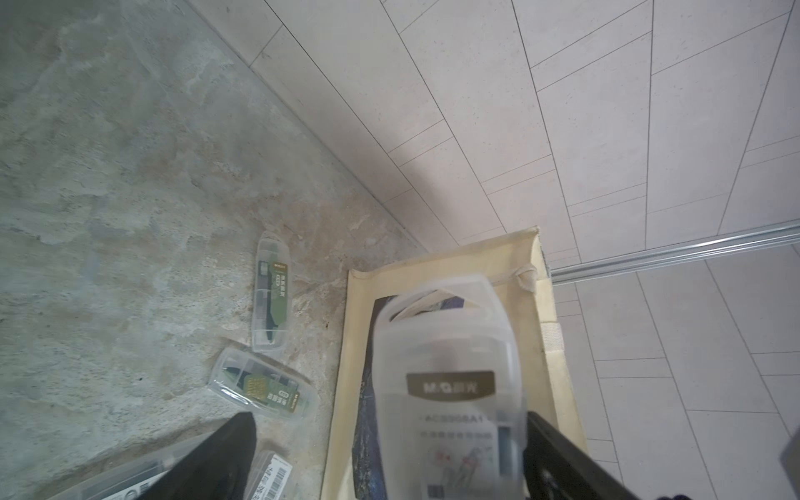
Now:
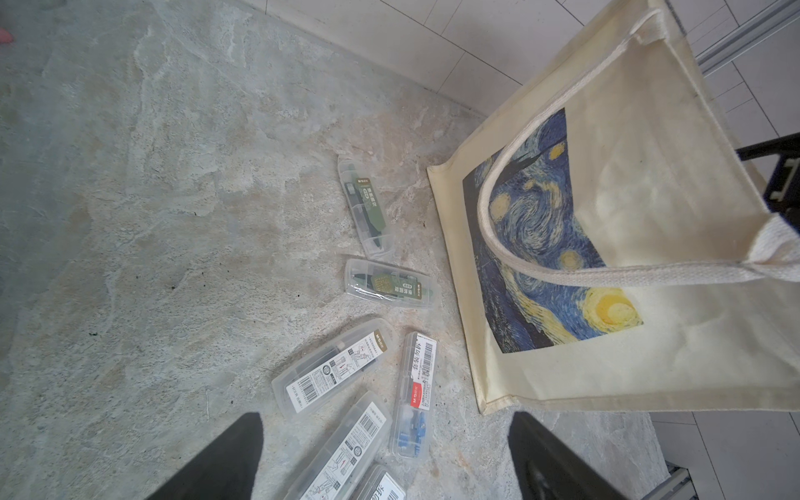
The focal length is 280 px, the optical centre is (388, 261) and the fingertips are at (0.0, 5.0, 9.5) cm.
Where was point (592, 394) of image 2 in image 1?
out of view
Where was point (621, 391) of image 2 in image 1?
out of view
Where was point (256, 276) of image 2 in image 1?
[90, 342]
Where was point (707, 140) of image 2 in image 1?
[543, 391]
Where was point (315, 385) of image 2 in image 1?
out of view
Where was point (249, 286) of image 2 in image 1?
[71, 352]
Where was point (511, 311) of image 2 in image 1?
[374, 457]
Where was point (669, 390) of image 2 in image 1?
out of view
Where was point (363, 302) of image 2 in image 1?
[224, 403]
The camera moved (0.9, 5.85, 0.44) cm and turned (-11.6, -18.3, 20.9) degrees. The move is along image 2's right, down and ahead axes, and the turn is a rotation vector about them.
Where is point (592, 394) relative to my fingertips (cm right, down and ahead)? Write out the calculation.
Match in image 1: out of view, so can't triangulate
Estimated depth ≈ 26.4 cm
Right of the camera ≈ 19.3 cm
Down from the camera ≈ 11.7 cm
From the fingertips = (right, down, depth) - fingertips = (19.3, 11.7, 26.4) - (0.0, 5.0, 9.5) = (19.3, 6.7, 16.9) cm
Between the fingers? no
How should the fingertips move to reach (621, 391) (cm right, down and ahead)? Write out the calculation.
Match in image 1: out of view, so can't triangulate
Estimated depth ≈ 24.5 cm
Right of the camera ≈ 20.5 cm
Down from the camera ≈ 10.6 cm
From the fingertips = (right, down, depth) - fingertips = (20.5, 10.6, 24.5) - (0.0, 5.0, 9.5) = (20.5, 5.6, 15.0) cm
Between the fingers? no
